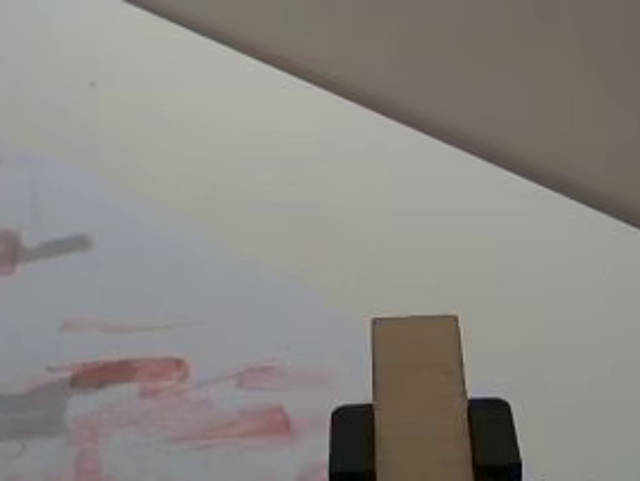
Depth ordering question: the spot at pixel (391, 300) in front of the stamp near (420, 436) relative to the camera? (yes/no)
no
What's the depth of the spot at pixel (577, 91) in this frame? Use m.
approximately 0.405 metres
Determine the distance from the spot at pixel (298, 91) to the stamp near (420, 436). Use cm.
approximately 36.0 centimetres
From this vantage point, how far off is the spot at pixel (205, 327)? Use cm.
approximately 35.1 centimetres
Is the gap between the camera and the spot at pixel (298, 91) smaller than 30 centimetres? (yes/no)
no
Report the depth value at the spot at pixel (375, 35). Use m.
approximately 0.465 metres
